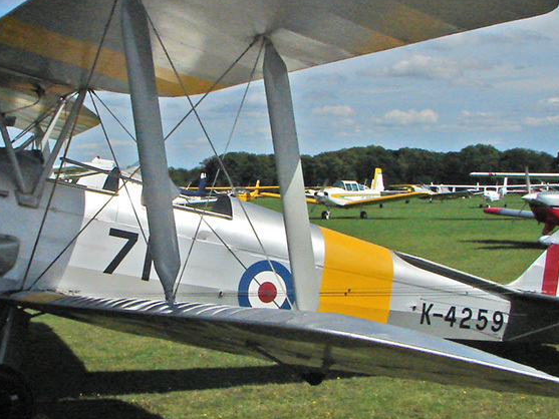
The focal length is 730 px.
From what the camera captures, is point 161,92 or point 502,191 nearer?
point 161,92

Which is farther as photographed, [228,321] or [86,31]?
[86,31]

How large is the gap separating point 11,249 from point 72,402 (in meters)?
1.19

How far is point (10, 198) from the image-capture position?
4.69m

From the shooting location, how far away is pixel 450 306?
234 inches

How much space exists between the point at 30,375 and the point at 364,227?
2049cm

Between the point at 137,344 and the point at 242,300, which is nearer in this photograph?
the point at 242,300

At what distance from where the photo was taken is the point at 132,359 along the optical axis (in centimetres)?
633

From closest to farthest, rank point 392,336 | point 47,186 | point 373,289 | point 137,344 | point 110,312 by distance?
point 392,336, point 110,312, point 47,186, point 373,289, point 137,344

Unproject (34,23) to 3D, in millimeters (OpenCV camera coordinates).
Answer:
(-1496, -1138, 4326)

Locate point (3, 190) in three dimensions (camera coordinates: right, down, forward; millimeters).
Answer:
(-1810, -120, 4681)

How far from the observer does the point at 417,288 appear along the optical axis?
19.3 ft

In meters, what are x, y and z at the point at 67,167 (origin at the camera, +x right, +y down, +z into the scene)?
(-1.50, -0.29, 5.10)

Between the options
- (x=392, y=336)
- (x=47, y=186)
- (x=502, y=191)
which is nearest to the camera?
(x=392, y=336)

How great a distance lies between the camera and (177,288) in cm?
505

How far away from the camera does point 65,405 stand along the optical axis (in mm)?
4997

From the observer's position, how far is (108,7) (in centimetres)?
421

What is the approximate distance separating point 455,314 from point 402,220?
81.3 ft

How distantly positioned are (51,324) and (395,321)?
3.77 meters

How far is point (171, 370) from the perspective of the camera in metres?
6.04

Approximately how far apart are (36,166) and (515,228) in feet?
74.4

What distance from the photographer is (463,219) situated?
31.3m

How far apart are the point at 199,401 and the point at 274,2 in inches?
109
